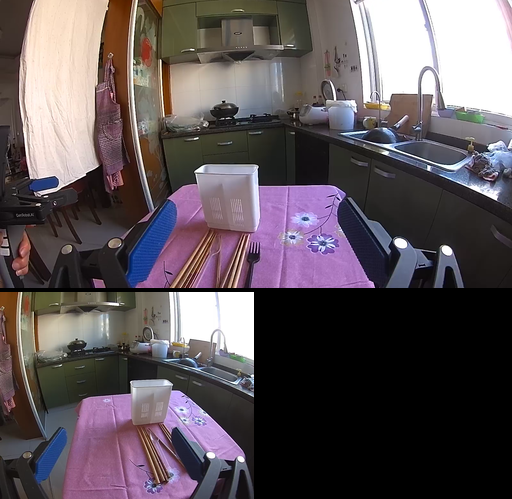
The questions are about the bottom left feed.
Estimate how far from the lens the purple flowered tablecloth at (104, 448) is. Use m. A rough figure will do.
0.37 m
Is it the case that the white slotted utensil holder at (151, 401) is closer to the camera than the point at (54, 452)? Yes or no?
no
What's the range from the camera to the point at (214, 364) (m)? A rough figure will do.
1.14 m
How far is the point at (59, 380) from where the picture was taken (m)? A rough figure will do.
1.62 m
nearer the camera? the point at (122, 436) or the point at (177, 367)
the point at (122, 436)
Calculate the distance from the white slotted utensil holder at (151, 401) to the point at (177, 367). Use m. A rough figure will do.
0.76 m
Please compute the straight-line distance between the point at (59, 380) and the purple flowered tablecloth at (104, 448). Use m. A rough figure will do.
1.59 m
